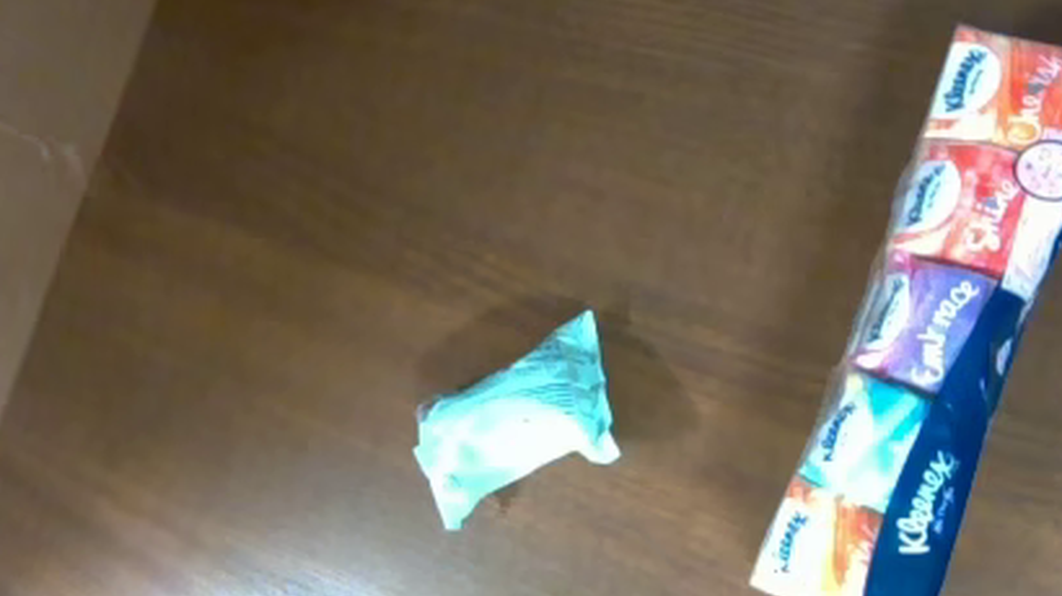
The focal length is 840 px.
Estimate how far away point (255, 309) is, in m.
0.540
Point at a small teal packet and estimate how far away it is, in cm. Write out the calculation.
Position in the image: (501, 426)
Opposite edges: (420, 463), (605, 383)
Apparent span = sqrt((605 - 420)^2 + (463 - 383)^2) = 202 px
Real span: about 10.8 cm
Depth = focal length * real span / apparent span = 840 * 10.8 / 202 = 44.9 cm
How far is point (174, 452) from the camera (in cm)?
54.8
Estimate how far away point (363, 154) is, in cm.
52.8
